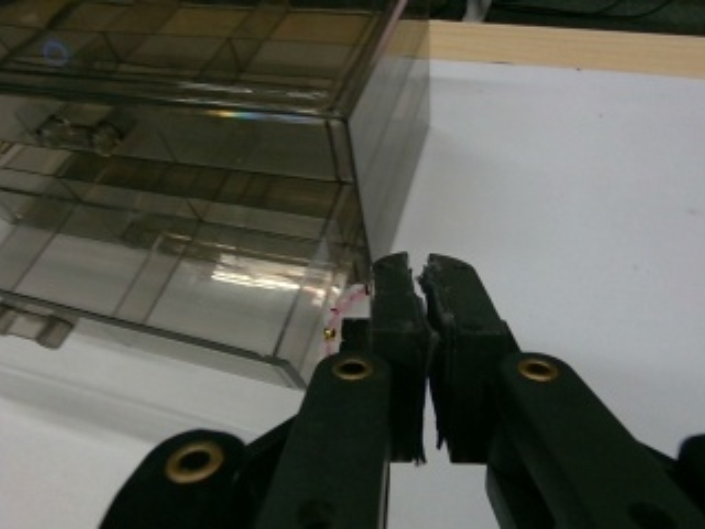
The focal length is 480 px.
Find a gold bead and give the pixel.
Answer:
(329, 333)

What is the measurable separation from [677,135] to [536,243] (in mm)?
124

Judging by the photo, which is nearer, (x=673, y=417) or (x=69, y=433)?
(x=673, y=417)

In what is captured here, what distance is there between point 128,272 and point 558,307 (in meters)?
0.22

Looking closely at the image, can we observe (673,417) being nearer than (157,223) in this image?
Yes

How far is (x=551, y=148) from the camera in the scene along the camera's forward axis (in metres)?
0.28

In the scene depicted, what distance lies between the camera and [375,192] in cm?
20.5

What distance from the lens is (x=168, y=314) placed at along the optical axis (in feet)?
0.81

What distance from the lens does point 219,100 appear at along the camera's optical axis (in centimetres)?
17.0

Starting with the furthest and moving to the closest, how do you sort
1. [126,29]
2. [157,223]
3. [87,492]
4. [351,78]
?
1. [126,29]
2. [157,223]
3. [87,492]
4. [351,78]

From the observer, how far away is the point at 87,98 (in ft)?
0.61

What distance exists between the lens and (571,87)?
31.3 centimetres

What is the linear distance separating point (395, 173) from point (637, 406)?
147mm

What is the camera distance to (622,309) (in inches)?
8.39

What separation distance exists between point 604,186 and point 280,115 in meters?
0.19

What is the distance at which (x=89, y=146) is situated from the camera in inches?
7.98

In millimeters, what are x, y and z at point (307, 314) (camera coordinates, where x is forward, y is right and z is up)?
(174, -16, -18)

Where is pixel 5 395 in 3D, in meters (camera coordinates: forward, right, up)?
(0.230, -0.161, -0.061)
